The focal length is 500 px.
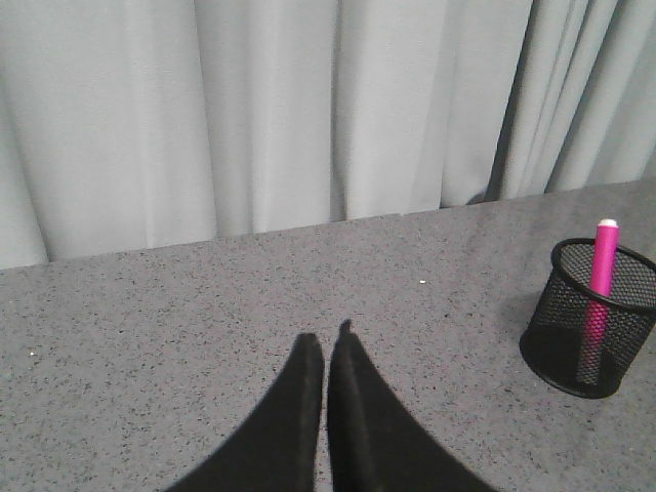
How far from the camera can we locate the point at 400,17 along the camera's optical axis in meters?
0.484

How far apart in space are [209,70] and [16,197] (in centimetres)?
20.0

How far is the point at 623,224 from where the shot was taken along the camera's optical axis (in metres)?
0.629

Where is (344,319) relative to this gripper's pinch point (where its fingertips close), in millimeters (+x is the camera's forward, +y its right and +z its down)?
(332, 15, 50)

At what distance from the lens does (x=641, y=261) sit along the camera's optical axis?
402mm

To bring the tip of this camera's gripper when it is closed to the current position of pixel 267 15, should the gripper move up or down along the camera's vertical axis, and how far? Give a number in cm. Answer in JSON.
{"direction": "up", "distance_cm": 21.1}

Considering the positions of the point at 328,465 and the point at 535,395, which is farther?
the point at 535,395

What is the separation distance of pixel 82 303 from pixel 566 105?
2.002 feet

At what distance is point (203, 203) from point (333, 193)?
160 millimetres

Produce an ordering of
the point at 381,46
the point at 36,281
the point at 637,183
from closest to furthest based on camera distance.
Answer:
the point at 36,281, the point at 381,46, the point at 637,183

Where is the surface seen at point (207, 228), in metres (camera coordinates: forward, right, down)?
(0.524, -0.126, 0.002)

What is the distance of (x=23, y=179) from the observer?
1.455 feet

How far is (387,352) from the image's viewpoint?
0.420 metres

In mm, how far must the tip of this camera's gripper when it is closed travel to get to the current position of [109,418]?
287

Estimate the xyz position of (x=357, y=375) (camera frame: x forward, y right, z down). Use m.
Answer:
(0.090, 0.005, 0.027)

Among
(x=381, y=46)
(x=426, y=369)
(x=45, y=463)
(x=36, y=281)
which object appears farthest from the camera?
(x=381, y=46)

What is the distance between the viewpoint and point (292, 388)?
8.5cm

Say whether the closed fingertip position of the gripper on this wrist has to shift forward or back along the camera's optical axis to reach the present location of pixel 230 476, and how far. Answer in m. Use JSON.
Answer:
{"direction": "back", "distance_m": 0.054}

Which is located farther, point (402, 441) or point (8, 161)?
point (8, 161)

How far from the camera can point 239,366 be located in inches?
15.42

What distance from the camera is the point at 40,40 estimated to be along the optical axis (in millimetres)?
407

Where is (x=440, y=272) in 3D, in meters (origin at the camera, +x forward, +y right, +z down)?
(0.522, 0.115, 0.048)

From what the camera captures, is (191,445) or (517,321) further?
(517,321)

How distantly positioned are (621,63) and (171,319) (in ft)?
2.011

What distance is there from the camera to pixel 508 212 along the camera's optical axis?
0.636m

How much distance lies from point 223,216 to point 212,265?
2.81 inches

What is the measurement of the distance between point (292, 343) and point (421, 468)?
0.360 m
